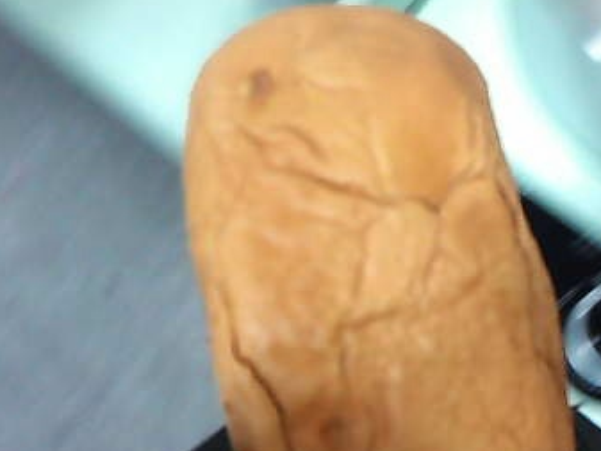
farther from viewpoint the point at (179, 246) vs the point at (564, 389)	point at (179, 246)
depth reading for the point at (444, 246) (centimeters)	9.5
viewer distance to the point at (91, 377) (centimeters)	36.7
far object the point at (346, 218) vs the point at (186, 348)	point at (186, 348)
true distance the point at (564, 389) to the point at (368, 425) (centimeters)	2.9
depth to the point at (368, 425) (centimeters)	9.2
